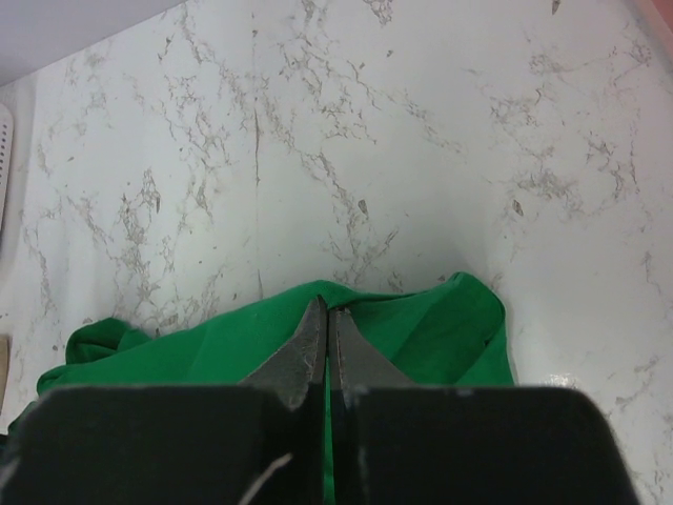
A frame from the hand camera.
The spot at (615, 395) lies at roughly 27.5 centimeters from the camera.
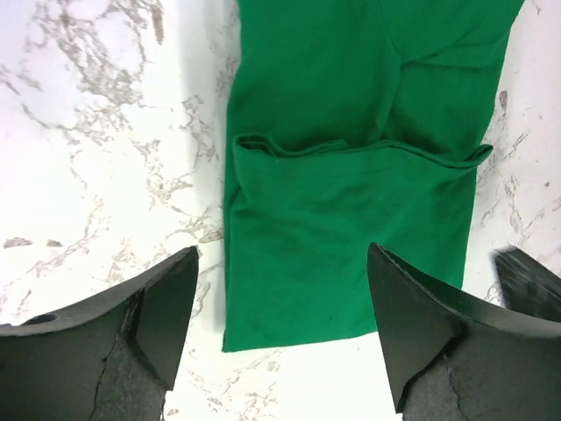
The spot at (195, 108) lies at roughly 21.6 centimeters from the camera.
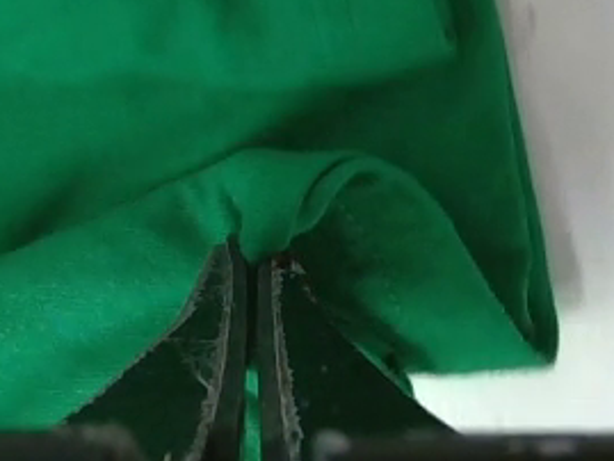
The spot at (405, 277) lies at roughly 15.7 centimeters from the camera.
